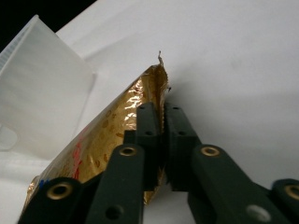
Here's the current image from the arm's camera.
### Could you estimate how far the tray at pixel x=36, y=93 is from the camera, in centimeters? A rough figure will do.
19 cm.

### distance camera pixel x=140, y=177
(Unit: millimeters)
58 mm.

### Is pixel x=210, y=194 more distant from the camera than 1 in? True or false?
True.

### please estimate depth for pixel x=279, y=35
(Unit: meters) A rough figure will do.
0.13 m.

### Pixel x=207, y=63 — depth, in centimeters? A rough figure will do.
15 cm.

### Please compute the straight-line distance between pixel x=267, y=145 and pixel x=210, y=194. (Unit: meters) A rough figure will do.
0.06 m.

